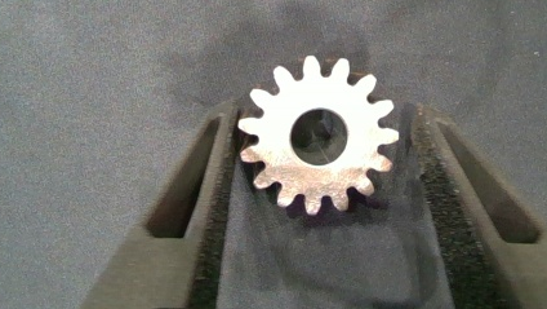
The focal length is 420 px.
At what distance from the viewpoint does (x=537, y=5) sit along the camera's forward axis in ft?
0.415

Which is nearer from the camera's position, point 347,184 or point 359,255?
point 347,184

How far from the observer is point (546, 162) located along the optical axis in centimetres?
13.8

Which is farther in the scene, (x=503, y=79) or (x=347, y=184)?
(x=503, y=79)

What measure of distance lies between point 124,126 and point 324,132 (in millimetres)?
62

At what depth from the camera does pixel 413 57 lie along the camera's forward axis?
0.424ft

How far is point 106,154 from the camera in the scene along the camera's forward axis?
0.134 metres

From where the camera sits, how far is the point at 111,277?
0.235ft

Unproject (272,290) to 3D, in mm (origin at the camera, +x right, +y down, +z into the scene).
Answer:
(0, 46, 146)

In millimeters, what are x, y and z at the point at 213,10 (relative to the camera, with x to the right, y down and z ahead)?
(-18, -44, 125)

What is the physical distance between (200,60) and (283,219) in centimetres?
5.8

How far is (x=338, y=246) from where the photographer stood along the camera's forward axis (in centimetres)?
14.3

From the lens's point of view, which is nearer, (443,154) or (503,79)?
(443,154)

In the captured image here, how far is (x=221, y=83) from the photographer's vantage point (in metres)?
0.130

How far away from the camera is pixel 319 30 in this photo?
0.127 m

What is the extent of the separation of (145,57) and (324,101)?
0.193 feet

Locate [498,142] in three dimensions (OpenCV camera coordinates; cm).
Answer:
(7.5, -0.4, 13.6)

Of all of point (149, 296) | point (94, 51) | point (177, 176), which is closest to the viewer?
point (149, 296)

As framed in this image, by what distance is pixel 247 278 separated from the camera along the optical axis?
14.4cm

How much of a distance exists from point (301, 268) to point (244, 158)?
0.172ft

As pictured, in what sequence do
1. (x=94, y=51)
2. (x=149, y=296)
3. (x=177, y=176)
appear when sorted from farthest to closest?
(x=94, y=51) → (x=177, y=176) → (x=149, y=296)

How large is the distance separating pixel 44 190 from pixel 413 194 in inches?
4.71

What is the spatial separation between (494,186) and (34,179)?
0.434 ft
